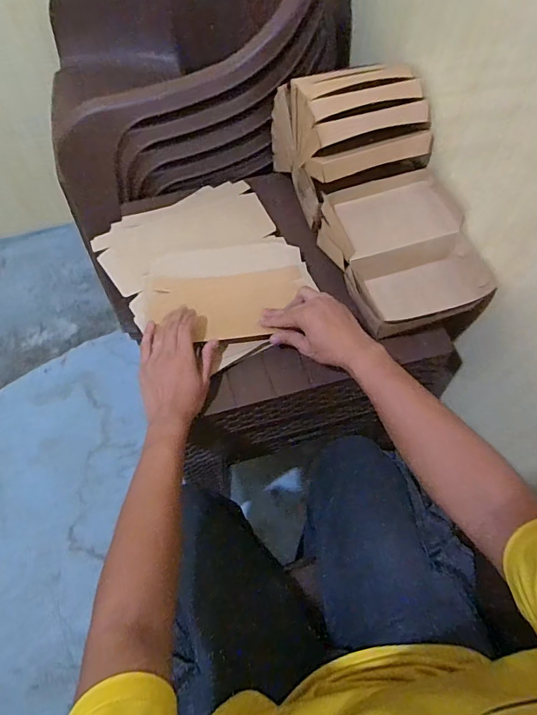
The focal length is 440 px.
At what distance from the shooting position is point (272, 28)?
72.3 cm

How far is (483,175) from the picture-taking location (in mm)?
606

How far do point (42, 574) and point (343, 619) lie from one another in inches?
31.82

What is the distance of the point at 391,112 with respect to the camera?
0.662 m

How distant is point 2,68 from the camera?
1168mm

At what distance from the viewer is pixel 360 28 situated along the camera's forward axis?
0.799 m

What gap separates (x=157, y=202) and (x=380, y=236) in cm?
43.0

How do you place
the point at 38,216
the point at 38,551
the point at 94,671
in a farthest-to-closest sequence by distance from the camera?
the point at 38,216
the point at 38,551
the point at 94,671

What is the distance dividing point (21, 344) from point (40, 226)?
0.459 m

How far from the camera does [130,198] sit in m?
0.826

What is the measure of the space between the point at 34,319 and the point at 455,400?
1275 millimetres

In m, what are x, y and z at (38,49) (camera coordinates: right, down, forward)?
(-0.588, -0.787, 1.129)

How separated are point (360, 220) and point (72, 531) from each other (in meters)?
0.998

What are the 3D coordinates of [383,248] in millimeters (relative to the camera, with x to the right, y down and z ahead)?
(184, -175, 709)

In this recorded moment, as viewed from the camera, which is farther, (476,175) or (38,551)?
(38,551)

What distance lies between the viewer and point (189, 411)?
0.569 m

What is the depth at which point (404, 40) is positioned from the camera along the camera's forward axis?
695 millimetres

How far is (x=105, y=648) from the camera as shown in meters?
0.360

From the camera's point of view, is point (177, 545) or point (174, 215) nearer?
point (177, 545)

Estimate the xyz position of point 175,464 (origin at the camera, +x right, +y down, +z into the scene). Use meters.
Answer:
(-0.108, 0.125, 0.514)

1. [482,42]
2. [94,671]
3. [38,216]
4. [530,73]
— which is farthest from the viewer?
[38,216]

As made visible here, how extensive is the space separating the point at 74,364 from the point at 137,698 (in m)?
1.163

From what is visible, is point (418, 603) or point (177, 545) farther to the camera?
point (418, 603)
